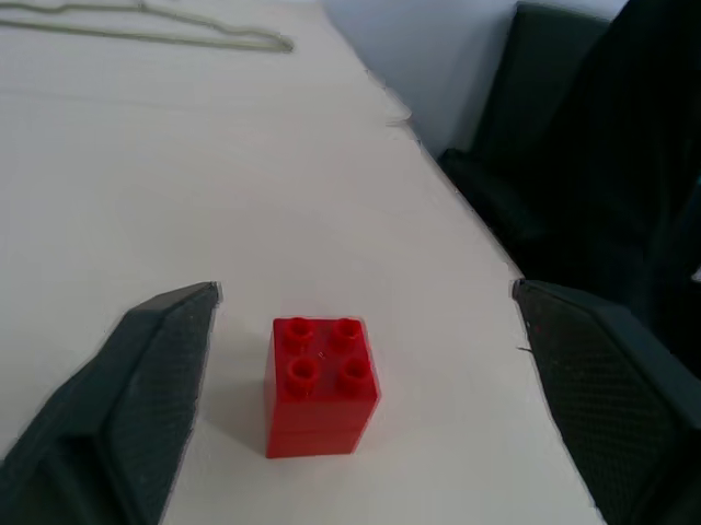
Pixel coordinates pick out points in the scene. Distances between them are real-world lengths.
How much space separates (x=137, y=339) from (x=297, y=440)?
0.296ft

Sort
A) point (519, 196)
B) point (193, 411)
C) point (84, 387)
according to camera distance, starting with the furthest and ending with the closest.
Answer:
point (519, 196)
point (193, 411)
point (84, 387)

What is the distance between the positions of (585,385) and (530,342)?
0.075 feet

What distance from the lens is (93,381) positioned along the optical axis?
61mm

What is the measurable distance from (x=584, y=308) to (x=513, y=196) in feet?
2.49

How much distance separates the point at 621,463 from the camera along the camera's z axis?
0.07 meters

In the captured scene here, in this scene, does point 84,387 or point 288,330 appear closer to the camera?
point 84,387

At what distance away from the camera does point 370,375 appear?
0.14 m

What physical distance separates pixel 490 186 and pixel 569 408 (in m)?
0.75

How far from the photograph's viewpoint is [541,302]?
9.1cm

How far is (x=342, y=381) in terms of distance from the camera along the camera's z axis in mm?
131

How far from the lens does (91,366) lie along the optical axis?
0.06 meters

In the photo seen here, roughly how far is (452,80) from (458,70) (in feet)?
0.07

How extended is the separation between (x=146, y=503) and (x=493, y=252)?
0.25 m

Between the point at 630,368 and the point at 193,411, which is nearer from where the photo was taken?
the point at 630,368

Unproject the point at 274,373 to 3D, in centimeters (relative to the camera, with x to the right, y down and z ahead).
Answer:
(-2.2, 3.6, 13.6)

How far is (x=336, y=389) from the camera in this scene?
0.13 m

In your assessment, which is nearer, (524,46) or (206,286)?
(206,286)

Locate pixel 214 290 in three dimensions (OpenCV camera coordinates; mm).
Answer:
(-30, 7, 98)

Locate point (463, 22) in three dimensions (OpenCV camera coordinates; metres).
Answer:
(0.231, -0.457, 0.818)

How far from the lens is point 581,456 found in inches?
3.00

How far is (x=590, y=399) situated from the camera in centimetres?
7.3

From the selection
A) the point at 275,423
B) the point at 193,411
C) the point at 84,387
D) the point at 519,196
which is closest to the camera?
the point at 84,387
